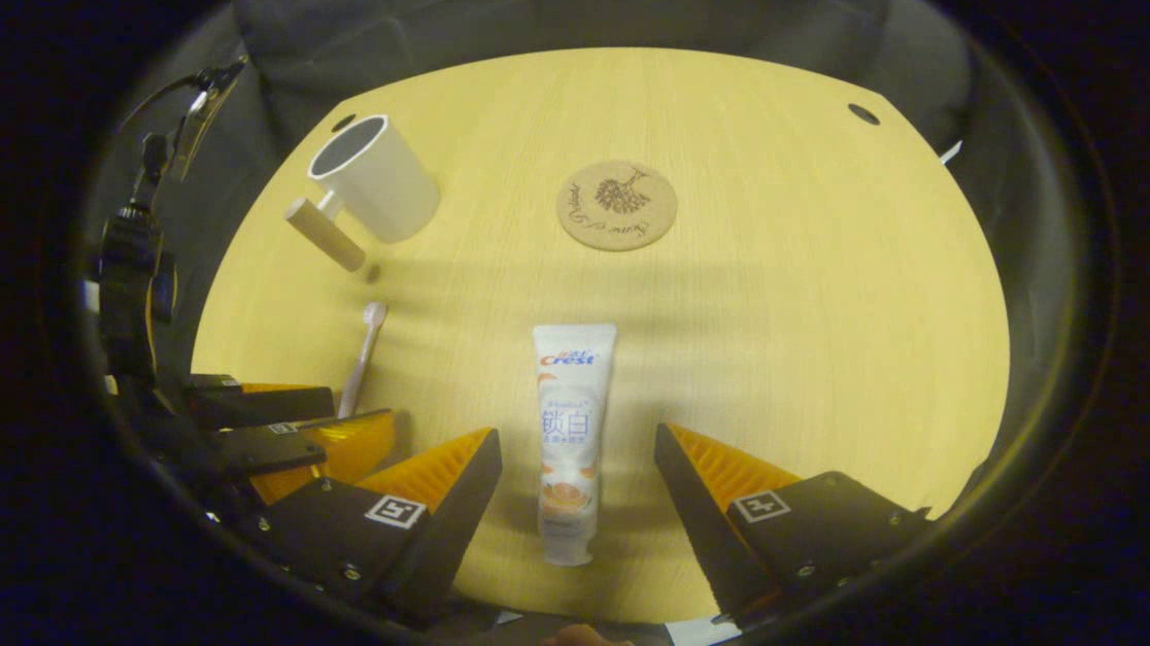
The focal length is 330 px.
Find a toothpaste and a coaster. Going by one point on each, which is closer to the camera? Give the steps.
Toothpaste: pixel (574, 345), depth ≈ 18.1 cm
Coaster: pixel (615, 199), depth ≈ 23.9 cm
Compare the depths: 18.1 < 23.9
Closer: toothpaste
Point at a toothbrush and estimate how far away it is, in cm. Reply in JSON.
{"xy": [373, 314], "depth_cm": 21.1}
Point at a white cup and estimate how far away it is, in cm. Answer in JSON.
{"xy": [368, 170], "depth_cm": 17.5}
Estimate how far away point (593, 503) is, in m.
0.136
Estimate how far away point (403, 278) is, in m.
0.231
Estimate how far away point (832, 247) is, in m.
0.199
